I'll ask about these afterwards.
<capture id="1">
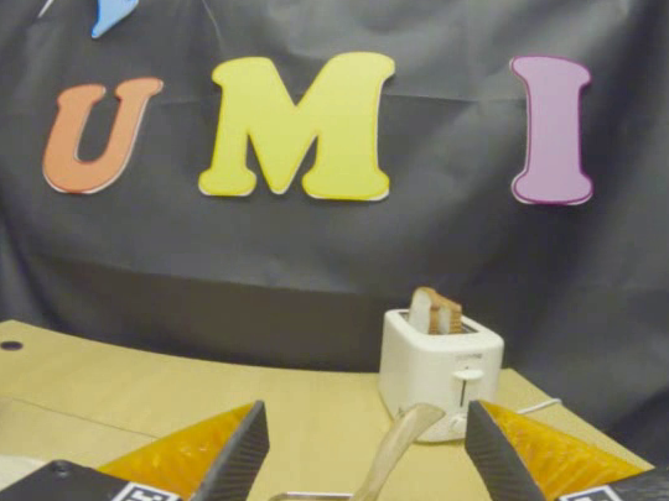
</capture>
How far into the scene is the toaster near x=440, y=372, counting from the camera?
42.8cm
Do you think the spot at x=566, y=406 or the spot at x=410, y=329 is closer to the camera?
The spot at x=410, y=329
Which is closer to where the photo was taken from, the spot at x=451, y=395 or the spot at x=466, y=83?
The spot at x=451, y=395
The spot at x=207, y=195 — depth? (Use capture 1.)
73.9cm
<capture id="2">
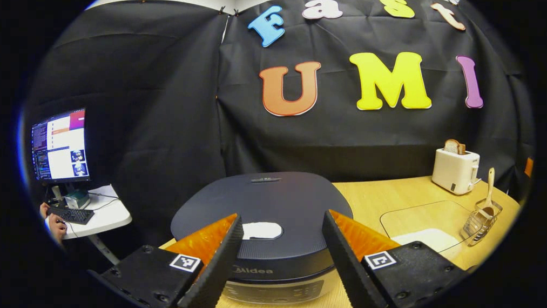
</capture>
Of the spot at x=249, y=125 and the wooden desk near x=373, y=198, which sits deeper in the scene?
The spot at x=249, y=125
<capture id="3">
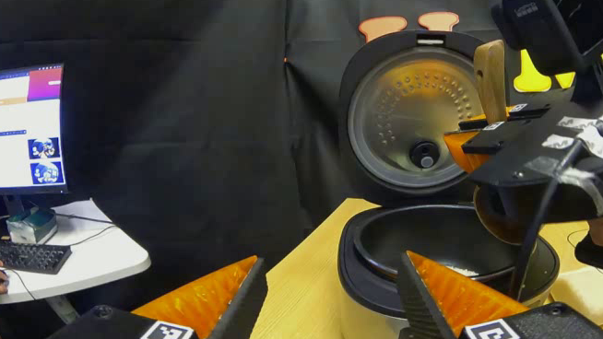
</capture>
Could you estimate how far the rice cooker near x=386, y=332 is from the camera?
20.1cm
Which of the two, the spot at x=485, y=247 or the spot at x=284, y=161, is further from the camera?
The spot at x=284, y=161
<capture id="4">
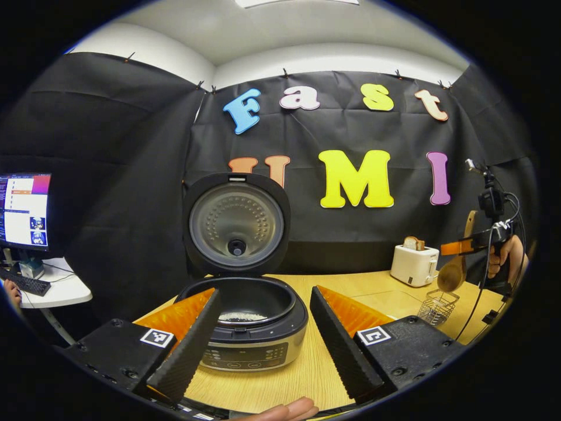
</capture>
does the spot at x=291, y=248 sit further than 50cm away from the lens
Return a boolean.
True
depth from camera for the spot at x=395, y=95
67.4cm
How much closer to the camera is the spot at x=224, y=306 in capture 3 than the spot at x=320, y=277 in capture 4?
65.2cm
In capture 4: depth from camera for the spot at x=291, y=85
85.5cm
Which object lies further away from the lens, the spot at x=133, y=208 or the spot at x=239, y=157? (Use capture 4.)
The spot at x=239, y=157
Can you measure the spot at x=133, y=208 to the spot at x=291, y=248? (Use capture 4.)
77.0cm
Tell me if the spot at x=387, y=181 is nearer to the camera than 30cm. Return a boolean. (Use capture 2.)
False
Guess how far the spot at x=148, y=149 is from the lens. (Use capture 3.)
75.6cm
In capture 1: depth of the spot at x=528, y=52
60.8cm
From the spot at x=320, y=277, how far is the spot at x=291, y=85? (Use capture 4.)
117.6cm
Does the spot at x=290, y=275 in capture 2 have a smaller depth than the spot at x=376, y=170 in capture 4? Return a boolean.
True
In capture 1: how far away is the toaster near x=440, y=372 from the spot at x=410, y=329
8.7cm
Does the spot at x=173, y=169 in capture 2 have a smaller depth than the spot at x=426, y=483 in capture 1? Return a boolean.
False
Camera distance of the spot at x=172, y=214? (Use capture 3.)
81.3cm
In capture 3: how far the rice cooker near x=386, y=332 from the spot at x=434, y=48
32.4cm
